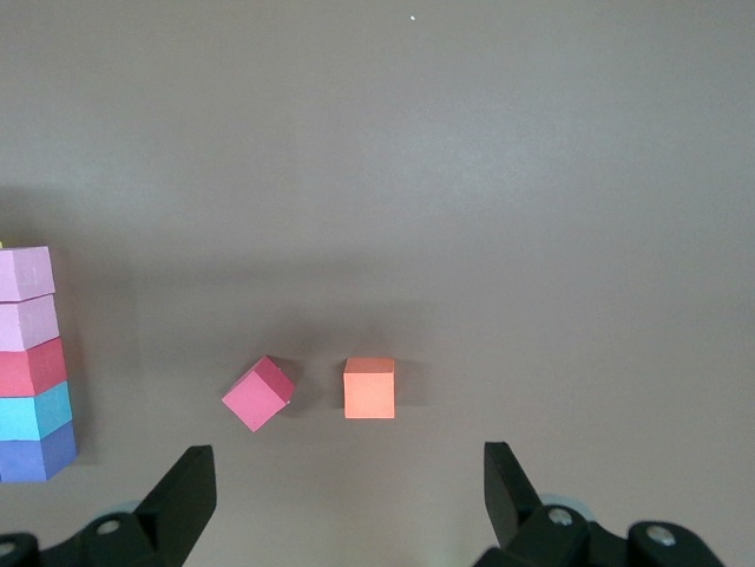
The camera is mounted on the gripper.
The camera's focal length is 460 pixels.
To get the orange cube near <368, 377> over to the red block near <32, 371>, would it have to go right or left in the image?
Left
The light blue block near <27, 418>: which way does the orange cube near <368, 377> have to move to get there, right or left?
Left
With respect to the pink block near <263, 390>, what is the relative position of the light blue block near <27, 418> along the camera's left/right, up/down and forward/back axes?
30.6 centimeters to the left, 4.1 centimeters down and 1.5 centimeters forward
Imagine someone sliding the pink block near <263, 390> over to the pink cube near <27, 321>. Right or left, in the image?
Left
